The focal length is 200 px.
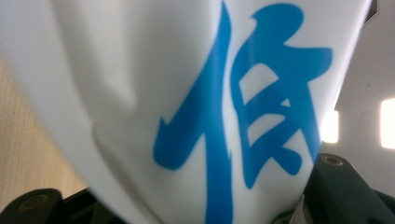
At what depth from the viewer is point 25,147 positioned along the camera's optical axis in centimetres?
12.6

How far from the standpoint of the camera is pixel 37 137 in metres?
0.13

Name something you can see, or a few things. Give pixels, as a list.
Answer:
- carton (210, 116)

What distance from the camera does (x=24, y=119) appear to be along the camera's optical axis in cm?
12.4

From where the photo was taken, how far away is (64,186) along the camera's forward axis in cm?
15.7

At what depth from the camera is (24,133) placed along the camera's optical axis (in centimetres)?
12.5

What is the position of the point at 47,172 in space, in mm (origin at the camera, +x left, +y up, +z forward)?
(106, -43, 142)

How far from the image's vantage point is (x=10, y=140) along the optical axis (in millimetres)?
118

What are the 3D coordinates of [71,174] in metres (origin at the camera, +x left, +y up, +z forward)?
(0.102, -0.051, 0.164)

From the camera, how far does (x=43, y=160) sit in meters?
0.14

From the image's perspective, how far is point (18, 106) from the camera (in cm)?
12.0
